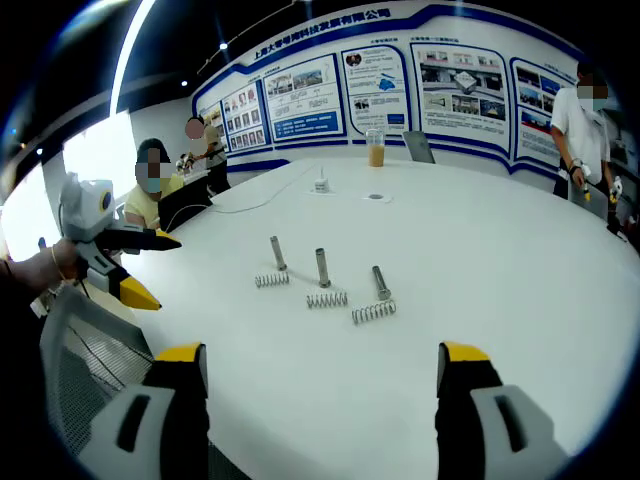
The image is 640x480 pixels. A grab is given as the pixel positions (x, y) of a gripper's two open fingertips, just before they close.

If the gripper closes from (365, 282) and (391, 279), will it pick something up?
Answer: Yes

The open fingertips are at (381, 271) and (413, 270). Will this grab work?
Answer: No

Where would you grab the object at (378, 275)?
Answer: [[368, 283], [388, 281]]

